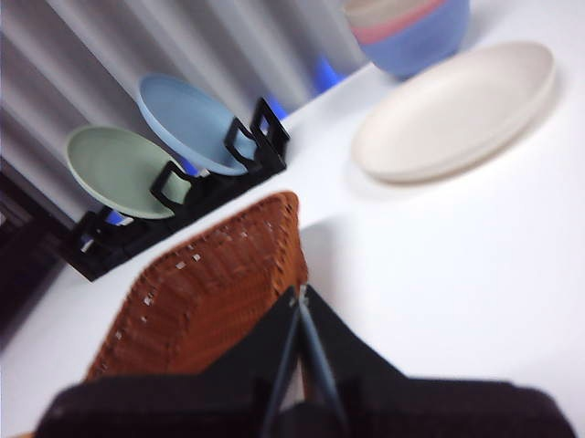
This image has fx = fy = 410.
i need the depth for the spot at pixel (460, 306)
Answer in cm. 26.4
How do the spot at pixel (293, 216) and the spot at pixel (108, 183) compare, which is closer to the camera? spot at pixel (293, 216)
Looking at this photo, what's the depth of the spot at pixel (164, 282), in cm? 40.5
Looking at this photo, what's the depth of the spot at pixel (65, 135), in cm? 82.6
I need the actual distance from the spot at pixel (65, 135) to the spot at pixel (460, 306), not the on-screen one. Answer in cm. 83.0
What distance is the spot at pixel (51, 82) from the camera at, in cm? 76.7
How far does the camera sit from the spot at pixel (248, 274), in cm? 40.2
